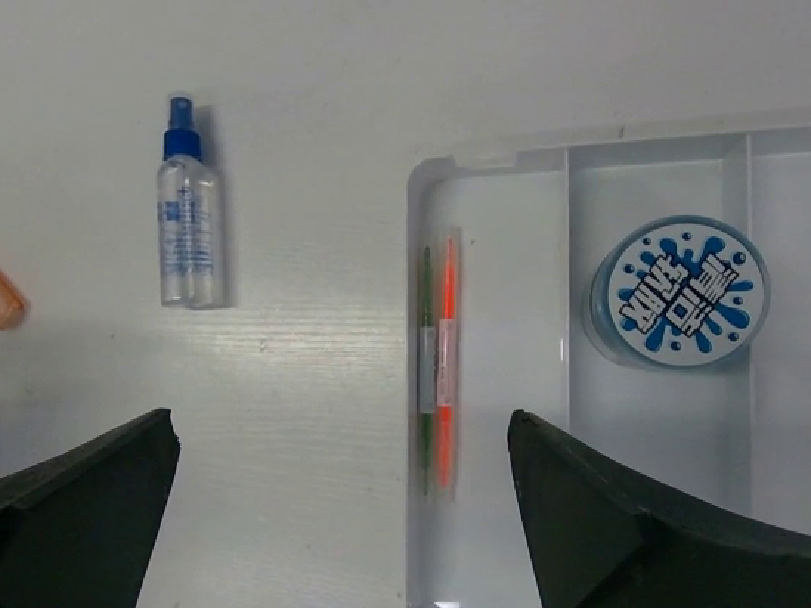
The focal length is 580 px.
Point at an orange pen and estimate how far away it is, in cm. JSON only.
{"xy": [449, 276], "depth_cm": 32.4}
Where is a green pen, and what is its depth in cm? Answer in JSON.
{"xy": [427, 323], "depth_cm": 32.7}
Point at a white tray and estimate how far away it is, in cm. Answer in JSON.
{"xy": [731, 436], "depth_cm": 28.7}
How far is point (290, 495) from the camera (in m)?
0.348
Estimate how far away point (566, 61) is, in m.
0.315
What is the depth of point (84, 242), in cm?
38.8
